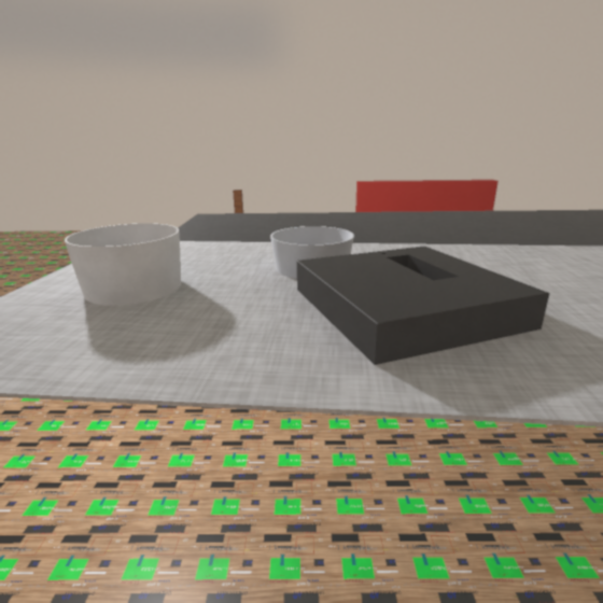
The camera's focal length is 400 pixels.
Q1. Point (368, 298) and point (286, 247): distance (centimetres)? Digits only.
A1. 14

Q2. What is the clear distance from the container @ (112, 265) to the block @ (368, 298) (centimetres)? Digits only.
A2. 11

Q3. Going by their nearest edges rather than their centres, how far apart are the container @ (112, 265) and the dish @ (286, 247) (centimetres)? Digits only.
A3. 9

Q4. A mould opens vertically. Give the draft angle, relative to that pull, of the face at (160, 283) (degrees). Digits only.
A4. 6

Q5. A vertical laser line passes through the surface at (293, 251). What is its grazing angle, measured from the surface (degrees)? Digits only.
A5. 7

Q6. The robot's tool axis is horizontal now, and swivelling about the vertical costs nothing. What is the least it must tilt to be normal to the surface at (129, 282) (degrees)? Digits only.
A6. 6

